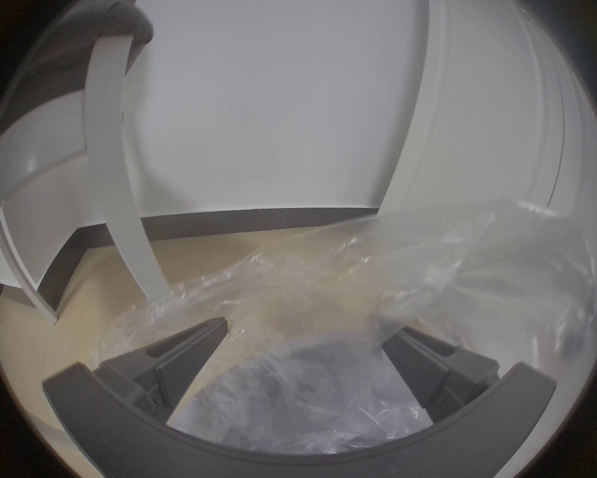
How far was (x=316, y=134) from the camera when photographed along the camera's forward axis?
47.8cm

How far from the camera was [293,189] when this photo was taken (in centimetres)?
57.3

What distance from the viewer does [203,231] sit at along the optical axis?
51.1cm

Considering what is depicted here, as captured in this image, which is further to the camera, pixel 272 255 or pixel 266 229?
pixel 266 229

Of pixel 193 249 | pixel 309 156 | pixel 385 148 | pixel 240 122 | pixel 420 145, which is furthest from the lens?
pixel 385 148

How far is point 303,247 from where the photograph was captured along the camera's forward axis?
579 mm

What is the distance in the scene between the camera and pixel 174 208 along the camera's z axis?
42.9 cm

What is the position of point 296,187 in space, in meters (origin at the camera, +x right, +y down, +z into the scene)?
(-0.005, -0.187, 0.572)

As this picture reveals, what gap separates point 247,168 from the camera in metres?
0.46

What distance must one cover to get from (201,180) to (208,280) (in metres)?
0.29

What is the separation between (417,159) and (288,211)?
1.506ft

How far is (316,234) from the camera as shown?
2.180 ft

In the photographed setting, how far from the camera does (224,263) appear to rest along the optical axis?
0.44 metres

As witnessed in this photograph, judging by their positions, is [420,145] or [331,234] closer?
[420,145]

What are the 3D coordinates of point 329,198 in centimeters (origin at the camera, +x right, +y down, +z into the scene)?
(13.0, -17.1, 65.9)

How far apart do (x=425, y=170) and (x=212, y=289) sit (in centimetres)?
62.0

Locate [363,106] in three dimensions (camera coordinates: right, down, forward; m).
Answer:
(0.239, -0.486, 0.462)

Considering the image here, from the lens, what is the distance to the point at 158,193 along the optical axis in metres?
0.38

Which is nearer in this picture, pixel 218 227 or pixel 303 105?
pixel 303 105

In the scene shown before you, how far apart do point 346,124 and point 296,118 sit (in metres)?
0.20

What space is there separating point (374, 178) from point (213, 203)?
69.5cm

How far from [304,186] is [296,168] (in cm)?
7.9

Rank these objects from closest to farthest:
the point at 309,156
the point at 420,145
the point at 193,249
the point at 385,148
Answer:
the point at 420,145 → the point at 193,249 → the point at 309,156 → the point at 385,148
